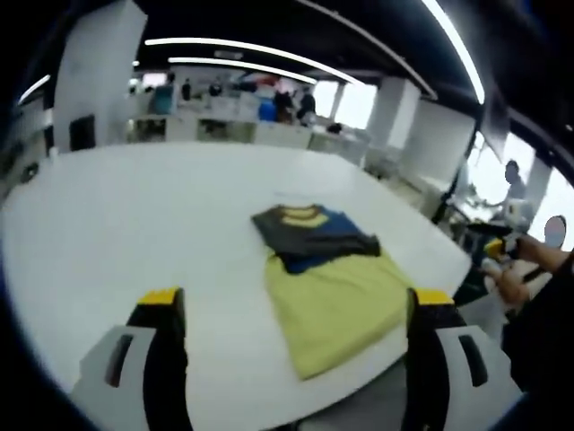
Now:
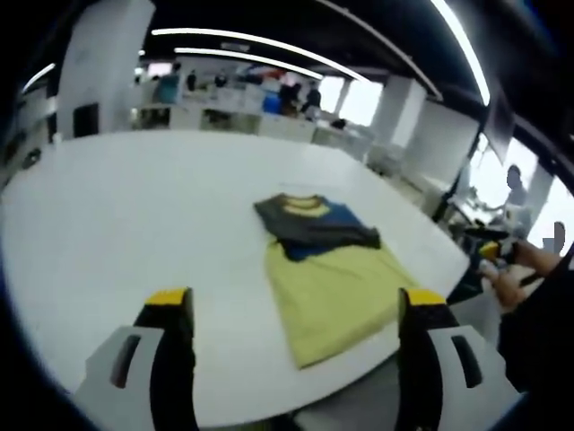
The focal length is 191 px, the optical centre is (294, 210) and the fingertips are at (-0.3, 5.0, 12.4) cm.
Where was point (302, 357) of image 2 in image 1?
[303, 368]
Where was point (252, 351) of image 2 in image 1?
[253, 364]
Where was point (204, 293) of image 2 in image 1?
[198, 302]
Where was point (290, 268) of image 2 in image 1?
[289, 281]
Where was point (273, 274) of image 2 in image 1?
[272, 289]
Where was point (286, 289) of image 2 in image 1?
[286, 303]
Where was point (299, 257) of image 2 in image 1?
[298, 270]
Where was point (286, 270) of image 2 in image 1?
[285, 284]
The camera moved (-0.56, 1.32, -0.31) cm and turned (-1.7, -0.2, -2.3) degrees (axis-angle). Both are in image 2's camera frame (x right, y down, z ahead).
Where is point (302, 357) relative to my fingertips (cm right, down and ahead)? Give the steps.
Match in image 1: (303, 368)
Lens distortion: too large to triangulate
Depth ≈ 21.2 cm
Right of the camera ≈ 1.1 cm
Down from the camera ≈ 21.0 cm
From the fingertips = (right, down, depth) - fingertips = (1.1, 21.0, 21.2) - (-0.3, 5.0, 12.4) = (1.4, 16.0, 8.8) cm
Between the fingers? no
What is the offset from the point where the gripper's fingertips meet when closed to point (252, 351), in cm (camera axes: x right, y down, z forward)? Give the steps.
Match in image 1: (253, 364)
Lens distortion: too large to triangulate
Depth ≈ 20.6 cm
Right of the camera ≈ -5.8 cm
Down from the camera ≈ 19.5 cm
From the fingertips = (right, down, depth) - fingertips = (-5.8, 19.5, 20.6) - (-0.3, 5.0, 12.4) = (-5.5, 14.5, 8.2) cm
Between the fingers? no
